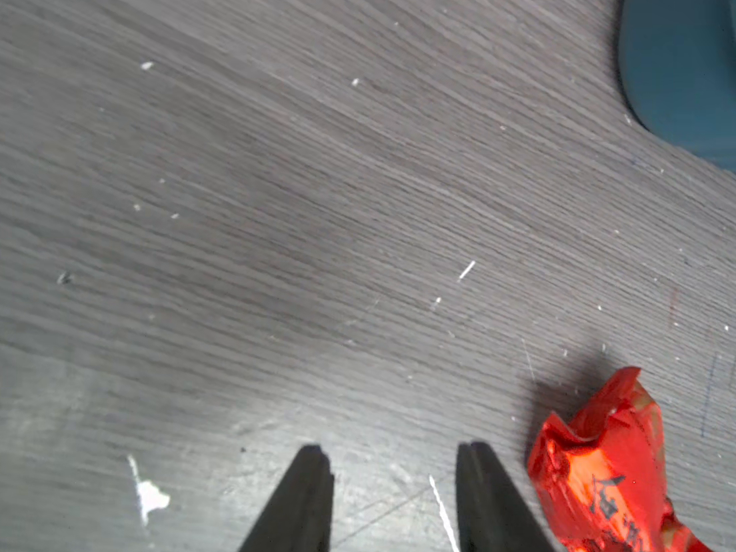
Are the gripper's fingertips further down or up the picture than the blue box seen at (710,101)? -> down
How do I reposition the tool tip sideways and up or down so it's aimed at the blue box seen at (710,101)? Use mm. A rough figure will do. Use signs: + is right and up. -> [123, 50]
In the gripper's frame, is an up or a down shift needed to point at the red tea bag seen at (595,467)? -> down
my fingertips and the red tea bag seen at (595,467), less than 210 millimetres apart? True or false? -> true
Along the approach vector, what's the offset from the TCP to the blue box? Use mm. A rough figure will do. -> 107
